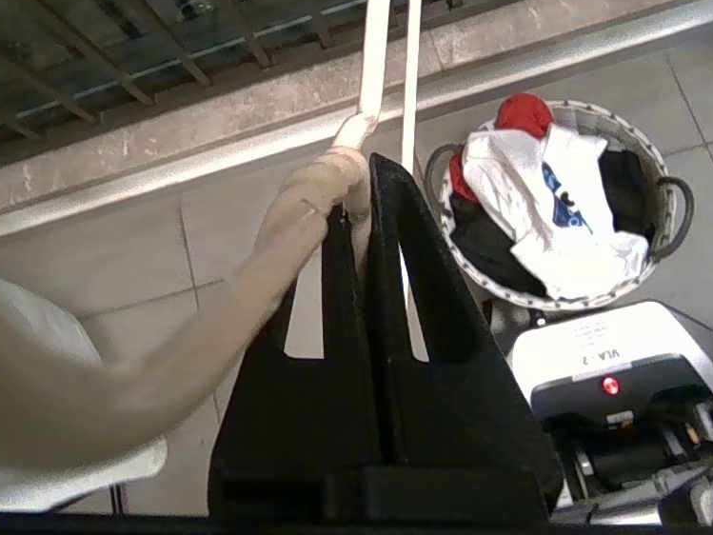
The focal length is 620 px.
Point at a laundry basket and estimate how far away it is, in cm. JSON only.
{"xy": [590, 119], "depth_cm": 106.0}
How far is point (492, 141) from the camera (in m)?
1.003
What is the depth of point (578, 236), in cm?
93.9
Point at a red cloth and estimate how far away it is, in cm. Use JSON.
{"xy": [523, 114], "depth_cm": 102.7}
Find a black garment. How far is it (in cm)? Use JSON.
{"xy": [485, 246], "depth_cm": 103.5}
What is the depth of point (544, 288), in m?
1.016
